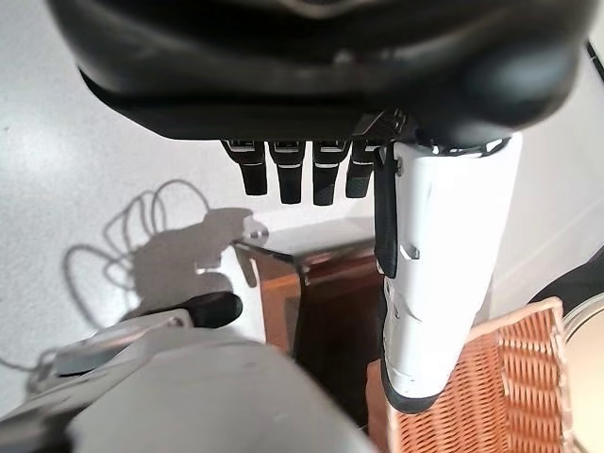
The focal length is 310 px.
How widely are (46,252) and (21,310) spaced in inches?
3.73

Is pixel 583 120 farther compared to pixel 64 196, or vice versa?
pixel 583 120

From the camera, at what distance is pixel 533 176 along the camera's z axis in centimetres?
96.2

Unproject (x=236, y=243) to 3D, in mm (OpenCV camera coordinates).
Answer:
(-150, 41, 614)

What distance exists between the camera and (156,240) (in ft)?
1.849

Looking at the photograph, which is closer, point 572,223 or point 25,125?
point 25,125

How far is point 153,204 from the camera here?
571 mm

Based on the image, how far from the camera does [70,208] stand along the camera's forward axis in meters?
0.523

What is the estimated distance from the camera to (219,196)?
0.617 meters

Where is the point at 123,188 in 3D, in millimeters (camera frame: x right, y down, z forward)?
(-341, -62, 557)

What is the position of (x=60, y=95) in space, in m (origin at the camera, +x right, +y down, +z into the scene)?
(-0.445, -0.225, 0.543)

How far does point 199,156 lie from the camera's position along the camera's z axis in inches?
24.31

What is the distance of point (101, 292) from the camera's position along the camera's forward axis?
522 mm

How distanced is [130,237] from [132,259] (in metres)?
0.039

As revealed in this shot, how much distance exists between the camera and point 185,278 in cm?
57.1

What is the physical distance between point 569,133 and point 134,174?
1.325m

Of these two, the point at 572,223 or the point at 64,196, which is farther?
the point at 572,223

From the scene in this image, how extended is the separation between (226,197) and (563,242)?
103.7cm

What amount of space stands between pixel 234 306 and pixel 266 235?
0.153 metres

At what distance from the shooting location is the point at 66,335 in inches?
19.62

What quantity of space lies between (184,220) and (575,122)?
1.308 meters
